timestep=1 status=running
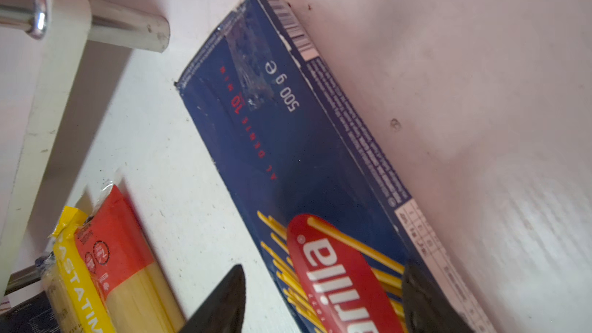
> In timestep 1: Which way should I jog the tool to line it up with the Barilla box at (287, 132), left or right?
left
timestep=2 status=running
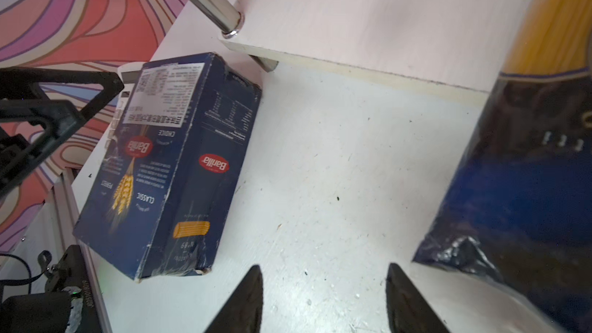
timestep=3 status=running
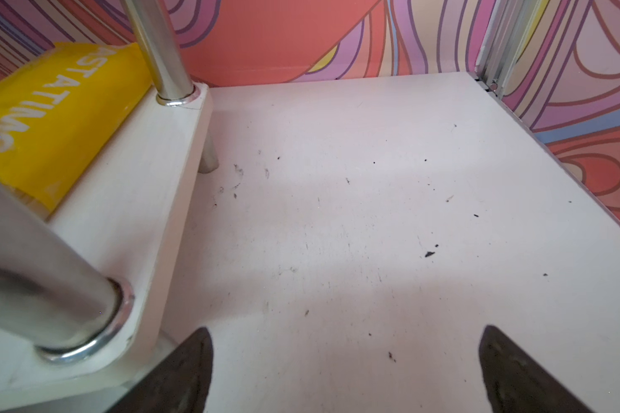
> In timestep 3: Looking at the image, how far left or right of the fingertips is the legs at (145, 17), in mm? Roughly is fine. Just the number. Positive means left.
+135
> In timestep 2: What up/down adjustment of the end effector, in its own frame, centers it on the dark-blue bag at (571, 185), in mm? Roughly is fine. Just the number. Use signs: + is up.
+36
